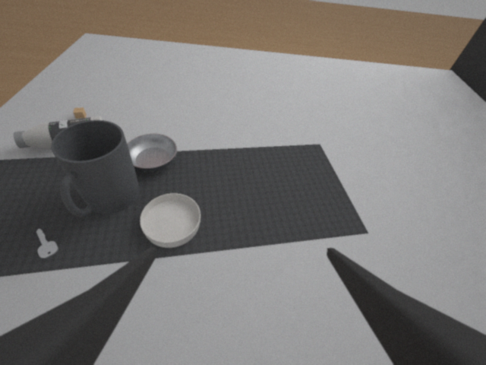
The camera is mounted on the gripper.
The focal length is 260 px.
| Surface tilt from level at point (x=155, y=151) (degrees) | 0 deg |
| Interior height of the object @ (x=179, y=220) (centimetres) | 1.5 cm |
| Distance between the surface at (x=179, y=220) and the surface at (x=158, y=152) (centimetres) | 16.8 cm |
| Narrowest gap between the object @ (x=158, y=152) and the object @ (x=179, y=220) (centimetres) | 6.1 cm |
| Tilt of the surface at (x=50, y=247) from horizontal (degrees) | 0 deg |
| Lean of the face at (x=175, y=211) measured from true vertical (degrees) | 90 deg |
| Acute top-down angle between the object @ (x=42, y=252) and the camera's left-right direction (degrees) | 49 deg |
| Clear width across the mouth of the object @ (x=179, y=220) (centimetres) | 8.7 cm |
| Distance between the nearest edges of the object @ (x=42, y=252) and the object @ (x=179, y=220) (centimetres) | 11.5 cm |
